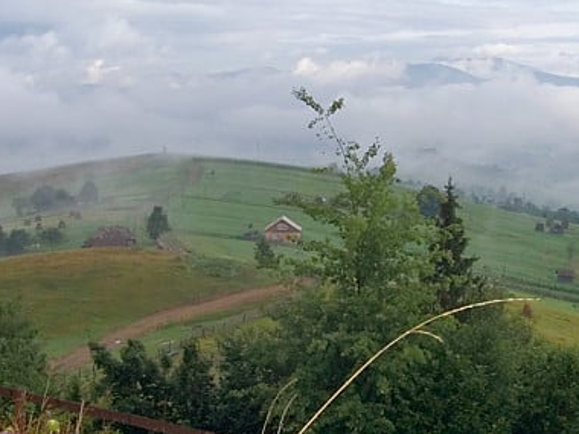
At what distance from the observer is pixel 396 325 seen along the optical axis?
83.4 ft

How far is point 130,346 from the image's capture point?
25.0m

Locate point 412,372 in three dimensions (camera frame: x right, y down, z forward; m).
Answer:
(3.18, 4.03, 25.23)

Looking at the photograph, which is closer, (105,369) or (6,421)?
(6,421)

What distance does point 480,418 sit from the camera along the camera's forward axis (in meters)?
25.6

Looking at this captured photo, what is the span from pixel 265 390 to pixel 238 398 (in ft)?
7.84

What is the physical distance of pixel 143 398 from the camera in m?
24.3

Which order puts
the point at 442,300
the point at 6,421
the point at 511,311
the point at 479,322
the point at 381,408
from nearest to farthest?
the point at 6,421, the point at 381,408, the point at 479,322, the point at 511,311, the point at 442,300

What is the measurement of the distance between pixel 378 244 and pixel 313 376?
3.98 m

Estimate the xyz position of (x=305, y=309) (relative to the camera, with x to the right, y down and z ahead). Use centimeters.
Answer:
(42, 246, 2568)

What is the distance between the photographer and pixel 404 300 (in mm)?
25431

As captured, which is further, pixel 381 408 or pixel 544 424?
pixel 544 424

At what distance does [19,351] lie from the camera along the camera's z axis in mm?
29817

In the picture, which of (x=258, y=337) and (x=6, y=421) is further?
(x=258, y=337)

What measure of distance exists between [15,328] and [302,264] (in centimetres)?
1402

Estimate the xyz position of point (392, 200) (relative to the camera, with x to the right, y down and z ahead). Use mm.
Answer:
(2793, -456, 26426)

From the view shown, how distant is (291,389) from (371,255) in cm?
424

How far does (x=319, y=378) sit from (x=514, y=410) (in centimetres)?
619

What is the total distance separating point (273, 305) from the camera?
28.2 metres

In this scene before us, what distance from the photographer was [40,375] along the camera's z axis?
2590 centimetres

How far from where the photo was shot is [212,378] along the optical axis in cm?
2593

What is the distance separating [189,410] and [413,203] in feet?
27.1

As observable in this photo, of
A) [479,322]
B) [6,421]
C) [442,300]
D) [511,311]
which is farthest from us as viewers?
[442,300]
